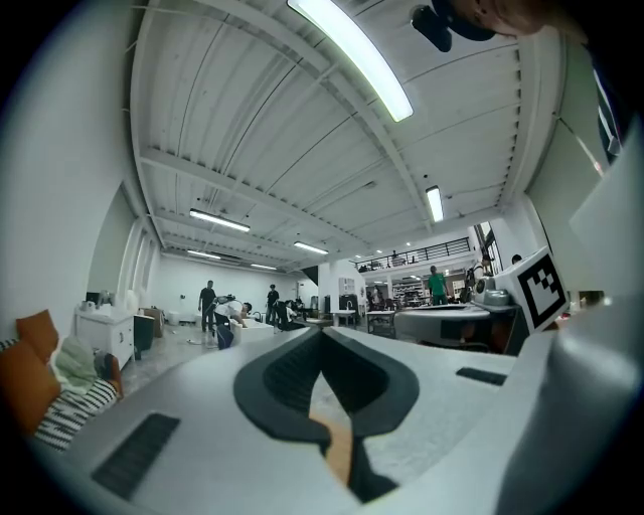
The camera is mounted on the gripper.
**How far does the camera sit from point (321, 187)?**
I'd say 2.294 m.

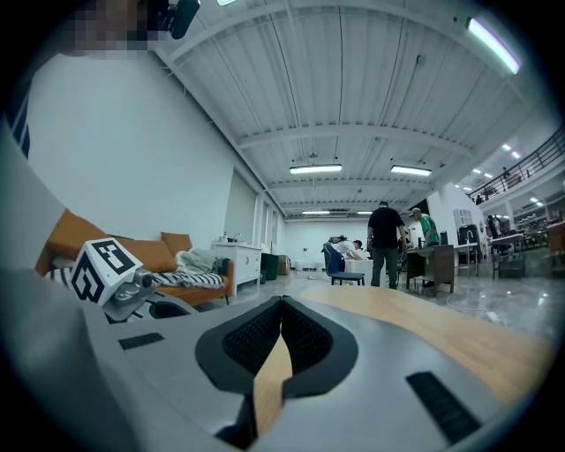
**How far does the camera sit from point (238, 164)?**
I'd say 2.773 m.

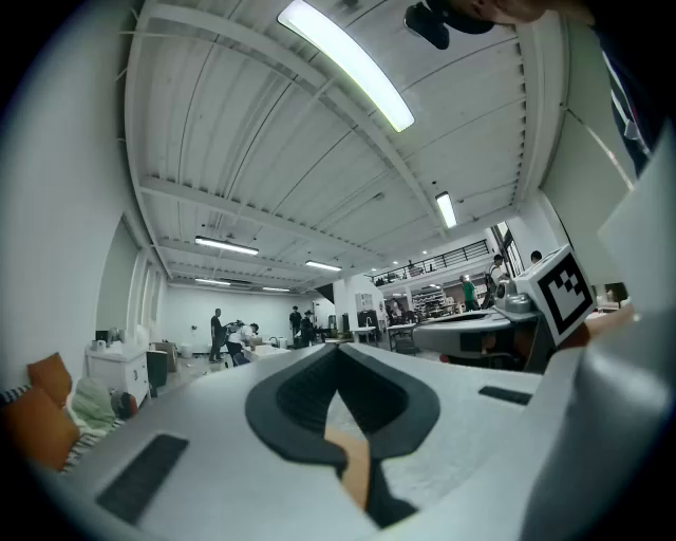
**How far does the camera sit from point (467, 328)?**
I'd say 0.122 m.

